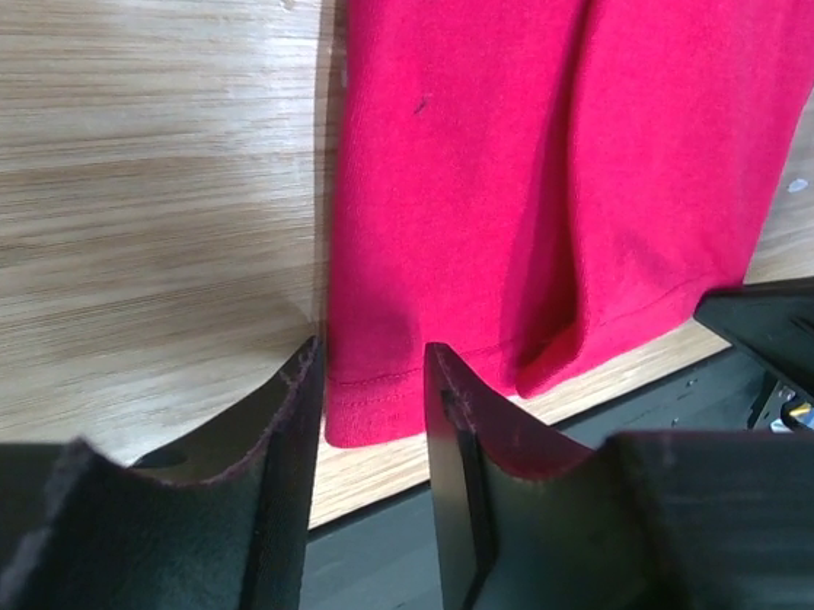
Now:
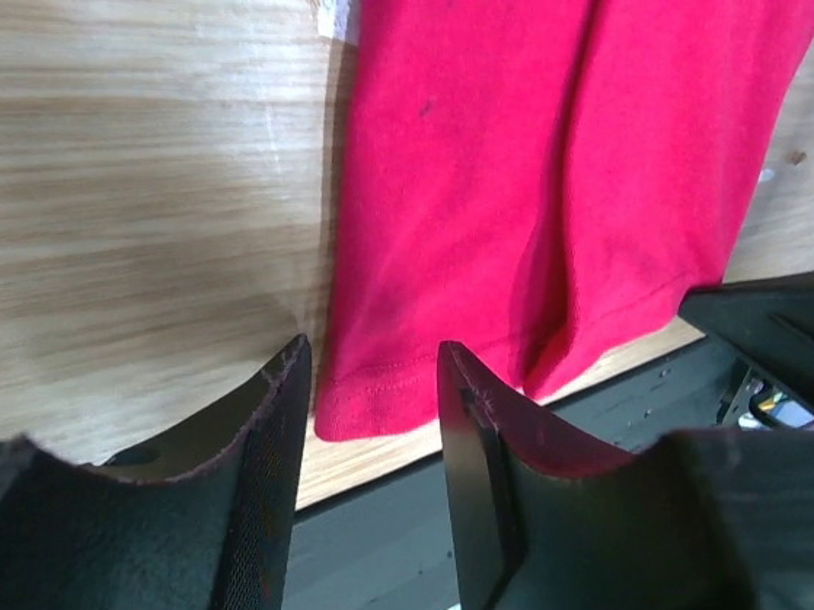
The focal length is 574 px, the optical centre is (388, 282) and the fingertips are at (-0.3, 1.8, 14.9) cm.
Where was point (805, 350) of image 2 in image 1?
out of view
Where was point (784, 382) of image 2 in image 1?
[802, 386]
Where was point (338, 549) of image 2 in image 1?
[368, 557]
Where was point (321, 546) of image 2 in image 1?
[351, 554]
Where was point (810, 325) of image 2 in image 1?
out of view
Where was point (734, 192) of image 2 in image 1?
[756, 189]
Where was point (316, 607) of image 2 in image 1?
out of view
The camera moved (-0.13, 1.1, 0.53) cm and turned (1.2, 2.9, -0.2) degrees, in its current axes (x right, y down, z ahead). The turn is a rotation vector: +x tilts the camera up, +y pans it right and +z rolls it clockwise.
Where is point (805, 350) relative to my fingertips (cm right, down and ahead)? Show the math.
Match in image 1: out of view, so can't triangulate
Depth ≈ 24.0 cm
Right of the camera ≈ 17.7 cm
Down from the camera ≈ 2.9 cm
Offset = (right, down, depth) − fingertips = (17.7, 2.9, 24.0) − (-0.3, 1.8, 14.9) = (18.0, 1.1, 9.1) cm
Between the fingers? no
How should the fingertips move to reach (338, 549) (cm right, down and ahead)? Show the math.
Match in image 1: (368, 557)
Lens distortion: small
Corrected for the turn = (368, 557) rotated by (-1.2, -2.9, 0.2) degrees = (337, 573)
Disparity in y = 573 − 549 = 24 px
Pixels from centre = 573 − 282 = 291 px
Depth = (focal length × move down − pixels from centre × move ahead) / disparity = (574 × 1.1 − 291 × 0.53) / 24 = (631.4 − 154.23) / 24 = 477.17 / 24 = 19.9 cm
Right of the camera = (x − centre x) × depth / focal length = (338 − 388) × 19.9 / 574 = -1.7 cm
Down from the camera = (y − centre y) × depth / focal length = (549 − 282) × 19.9 / 574 = 9.3 cm
Offset = (right, down, depth) − fingertips = (-1.7, 9.3, 19.9) − (-0.3, 1.8, 14.9) = (-1.4, 7.5, 5.0) cm
Between the fingers? no
